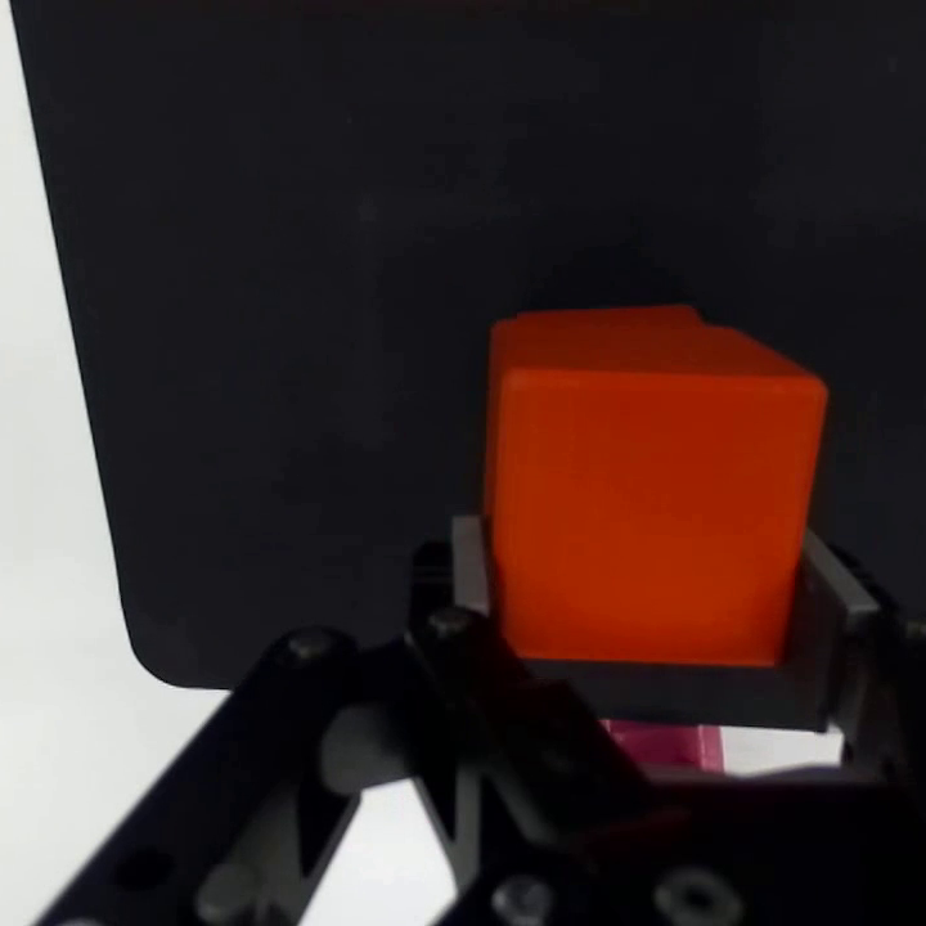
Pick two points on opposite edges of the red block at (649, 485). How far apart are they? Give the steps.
Actual span ≈ 5.3 cm
Endpoints: (486, 479), (810, 491)
Span in the image = √((810 - 486)² + (491 - 479)²) = 324 px
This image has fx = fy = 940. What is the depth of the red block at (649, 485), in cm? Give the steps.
Depth = focal length · actual span / span in the image = 940 · 5.3 / 324 = 15.4 cm
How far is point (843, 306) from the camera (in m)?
0.268
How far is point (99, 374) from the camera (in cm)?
30.5
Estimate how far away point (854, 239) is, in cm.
26.1
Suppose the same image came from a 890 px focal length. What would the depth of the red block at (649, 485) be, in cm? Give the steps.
Depth = focal length · actual span / span in the image = 890 · 5.3 / 324 = 14.6 cm
